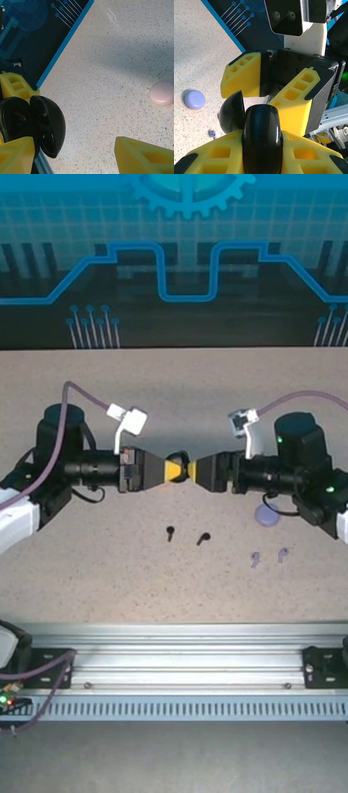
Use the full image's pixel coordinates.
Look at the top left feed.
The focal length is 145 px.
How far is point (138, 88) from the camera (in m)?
0.330
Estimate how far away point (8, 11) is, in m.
0.584
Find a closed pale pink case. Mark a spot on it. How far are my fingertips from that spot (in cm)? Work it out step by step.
Where the fingertips would meet: pixel (74, 143), depth ≈ 9.3 cm
Closed pale pink case: pixel (164, 93), depth ≈ 26.8 cm
Forward = object depth − fingertip depth = 26.8 − 9.3 = 17.5 cm
Right of the fingertips ≈ 17.1 cm
Down from the fingertips ≈ -2.8 cm
Total distance = √(forward² + right² + down²) = √(17.5² + 17.1² + (-2.8)²) = 24.6 cm
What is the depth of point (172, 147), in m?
0.240
